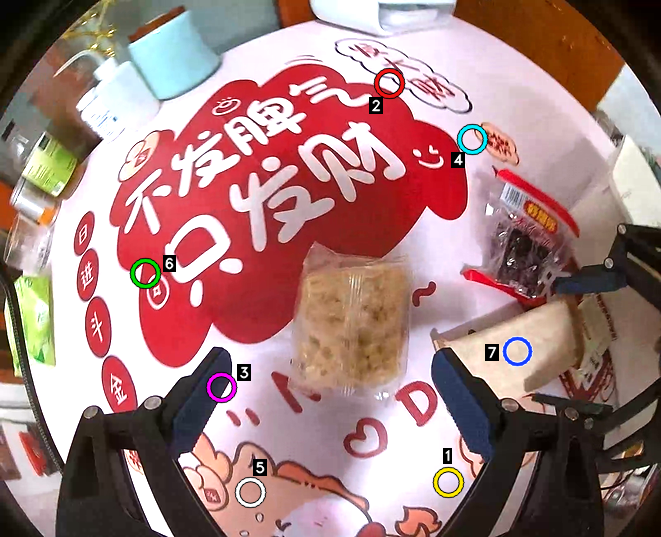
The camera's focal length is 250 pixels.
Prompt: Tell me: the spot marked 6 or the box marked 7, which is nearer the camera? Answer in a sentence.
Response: That's the box marked 7.

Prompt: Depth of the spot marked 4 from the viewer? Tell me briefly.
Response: 18.7 centimetres, roughly.

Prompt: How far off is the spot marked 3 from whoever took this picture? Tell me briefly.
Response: About 9.6 centimetres from the camera.

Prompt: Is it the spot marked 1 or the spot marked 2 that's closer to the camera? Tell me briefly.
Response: the spot marked 1

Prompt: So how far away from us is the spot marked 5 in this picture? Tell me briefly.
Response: 13.2 centimetres, roughly.

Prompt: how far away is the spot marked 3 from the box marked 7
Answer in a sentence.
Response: I get 17.1 centimetres.

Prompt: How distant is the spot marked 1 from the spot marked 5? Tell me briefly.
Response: Roughly 14.5 centimetres.

